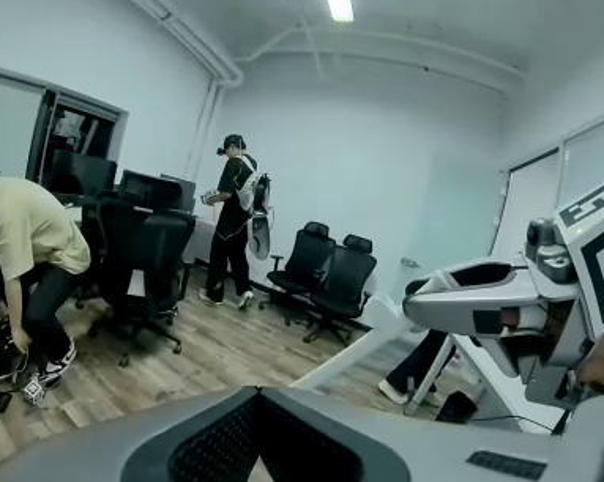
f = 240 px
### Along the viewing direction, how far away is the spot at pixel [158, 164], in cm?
260.9

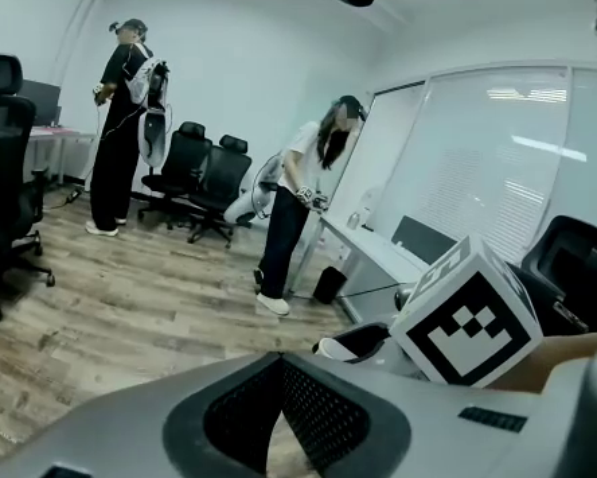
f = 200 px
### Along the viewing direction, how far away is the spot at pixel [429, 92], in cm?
157.8

